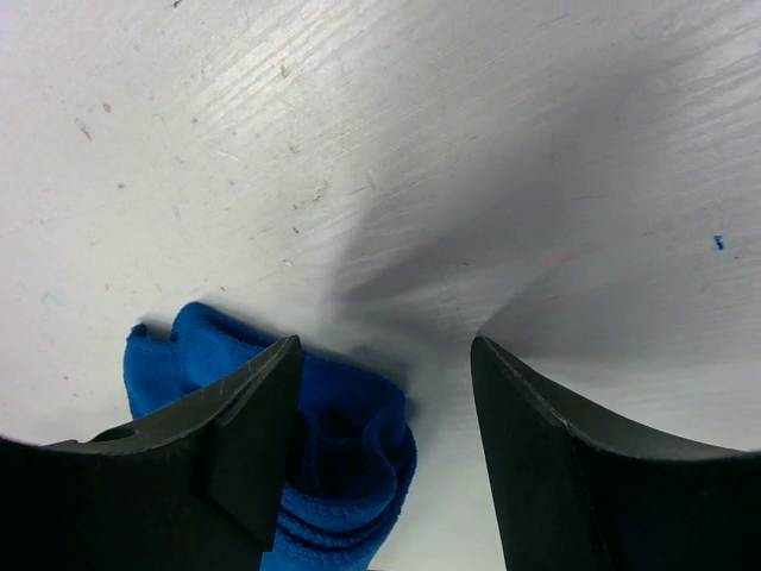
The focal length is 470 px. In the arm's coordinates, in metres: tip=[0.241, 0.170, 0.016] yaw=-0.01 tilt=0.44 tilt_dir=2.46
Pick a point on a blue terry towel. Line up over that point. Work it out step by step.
Blue terry towel: at (350, 472)
Going straight down, the gripper lands at: (395, 331)
Gap right in the image ~ 0.001 m
Gap up in the image ~ -0.023 m
Image right, in the arm's axes = (cos(yaw), sin(yaw)) = (cos(-0.01), sin(-0.01)) = (1.000, -0.010)
Image up, in the arm's axes = (-sin(yaw), cos(yaw)) = (0.010, 1.000)
Move = gap right * image right + gap up * image up = 0.001 * (1.000, -0.010) + (-0.023) * (0.010, 1.000) = (0.001, -0.023) m
Goal = tip + move = (0.241, 0.170) + (0.001, -0.023) = (0.242, 0.147) m
Distance to move = sqrt(0.001**2 + (-0.023)**2) = 0.023 m
Lined up to begin with (within 0.02 m)? 0.023 >= 0.02, so no
